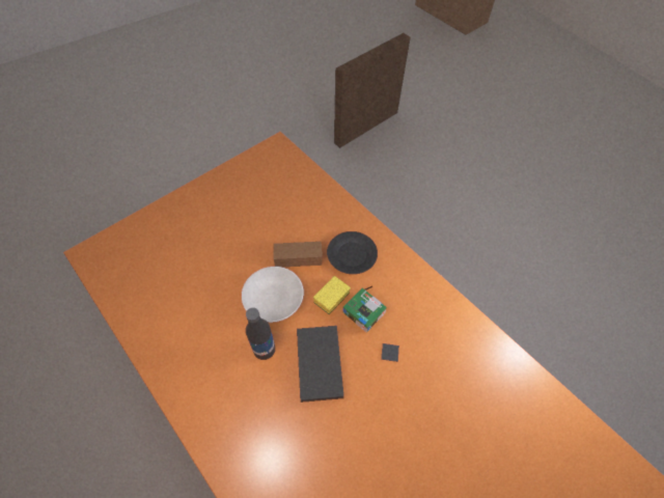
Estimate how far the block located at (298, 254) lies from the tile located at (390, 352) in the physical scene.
They're about 38 centimeters apart.
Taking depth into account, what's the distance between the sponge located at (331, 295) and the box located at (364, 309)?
approx 10 centimeters
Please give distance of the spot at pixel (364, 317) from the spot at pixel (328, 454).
About 35 centimeters.
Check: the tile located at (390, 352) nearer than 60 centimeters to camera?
No.
